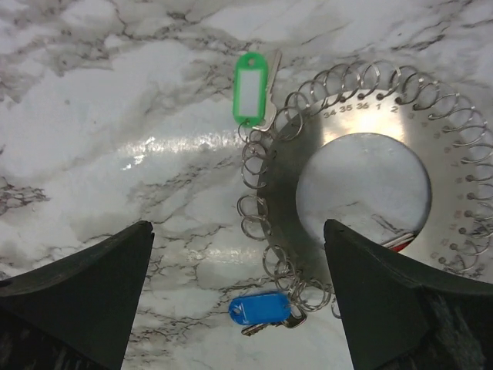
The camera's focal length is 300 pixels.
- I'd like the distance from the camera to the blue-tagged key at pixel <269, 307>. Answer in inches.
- The camera is 8.9 inches from the blue-tagged key at pixel <269, 307>.
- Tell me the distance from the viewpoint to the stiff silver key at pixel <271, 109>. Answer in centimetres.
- The depth is 20.7 centimetres.
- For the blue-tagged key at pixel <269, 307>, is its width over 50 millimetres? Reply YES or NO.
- NO
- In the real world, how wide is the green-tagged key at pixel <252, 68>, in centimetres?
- I'd estimate 2.2 centimetres.
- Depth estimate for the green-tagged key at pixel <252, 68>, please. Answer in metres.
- I'd estimate 0.203 metres.
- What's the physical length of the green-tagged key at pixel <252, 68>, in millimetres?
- It comes to about 48 millimetres.
